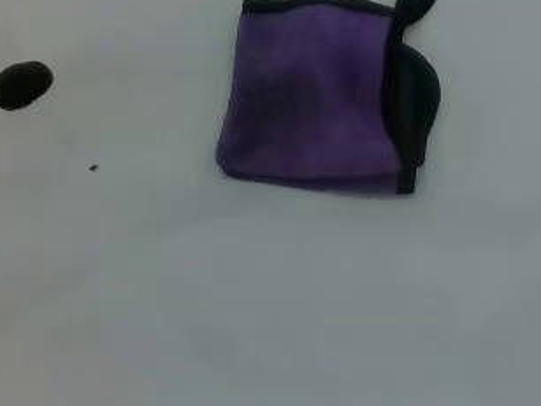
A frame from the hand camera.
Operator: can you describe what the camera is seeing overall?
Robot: a purple fabric item with black edging lies near the top of a plain, pale surface. there's a dark rounded thing at the left edge and a tiny dark speck near it. the rest of the surface is empty.
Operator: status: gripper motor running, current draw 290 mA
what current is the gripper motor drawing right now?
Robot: the gripper motor is drawing 290 mA.
Operator: If you stretched a string from the surface at <6, 34> straight to the surface at <269, 239>, how long would it be? Use centimetres.
Robot: roughly 21.9 cm
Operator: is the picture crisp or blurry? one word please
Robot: blurry
Operator: how far is the point near <21, 87> from the rag near <322, 94> in real life
Use centimetres.
Robot: Best guess: 17.4 cm.
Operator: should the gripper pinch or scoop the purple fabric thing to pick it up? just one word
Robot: pinch
Operator: Is the gap between the camera and the point near <21, 87> smaller than 30 cm? Reply YES or NO.
Robot: NO
